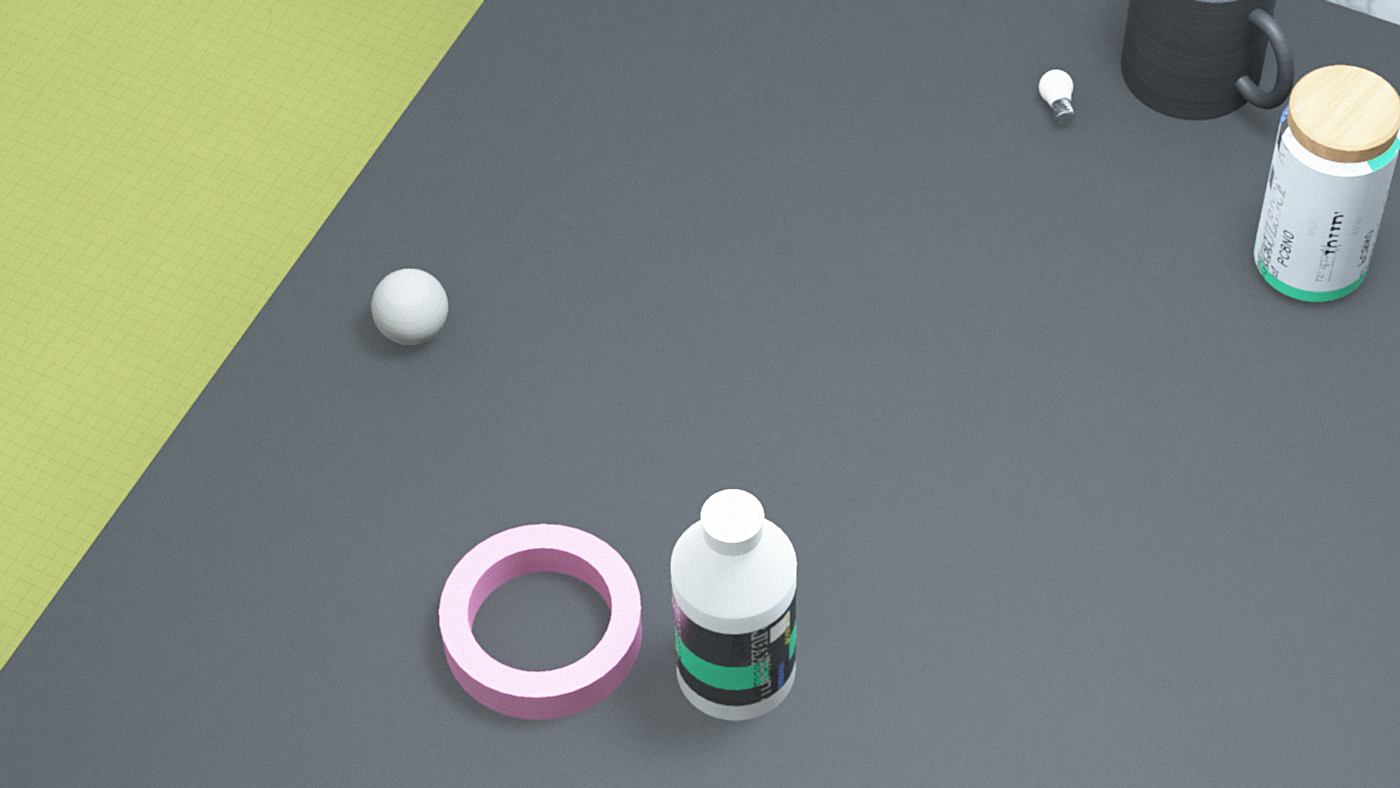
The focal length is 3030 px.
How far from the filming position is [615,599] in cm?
158.4

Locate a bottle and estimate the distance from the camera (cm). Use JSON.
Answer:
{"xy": [734, 609], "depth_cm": 148.3}

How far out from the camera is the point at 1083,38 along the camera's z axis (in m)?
1.834

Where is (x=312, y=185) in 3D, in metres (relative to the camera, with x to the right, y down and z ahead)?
(-0.341, -0.183, 2.665)

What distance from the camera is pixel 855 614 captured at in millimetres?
1603

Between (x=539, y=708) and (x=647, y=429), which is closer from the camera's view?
(x=539, y=708)

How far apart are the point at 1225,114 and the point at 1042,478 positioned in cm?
28.5

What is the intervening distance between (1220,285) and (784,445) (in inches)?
10.68

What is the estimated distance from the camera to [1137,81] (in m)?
1.795

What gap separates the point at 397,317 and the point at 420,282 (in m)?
0.024

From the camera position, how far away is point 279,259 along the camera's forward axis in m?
2.618

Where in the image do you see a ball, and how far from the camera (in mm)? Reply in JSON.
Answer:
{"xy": [409, 306], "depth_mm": 1679}

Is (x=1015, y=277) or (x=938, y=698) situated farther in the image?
(x=1015, y=277)

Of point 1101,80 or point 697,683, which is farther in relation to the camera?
point 1101,80

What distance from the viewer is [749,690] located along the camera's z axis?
154.4cm

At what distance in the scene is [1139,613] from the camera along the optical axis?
1600mm

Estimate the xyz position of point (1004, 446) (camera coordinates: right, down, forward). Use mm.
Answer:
(167, 29, 1663)

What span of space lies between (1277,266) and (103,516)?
44.50 inches

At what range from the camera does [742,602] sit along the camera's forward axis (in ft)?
4.860
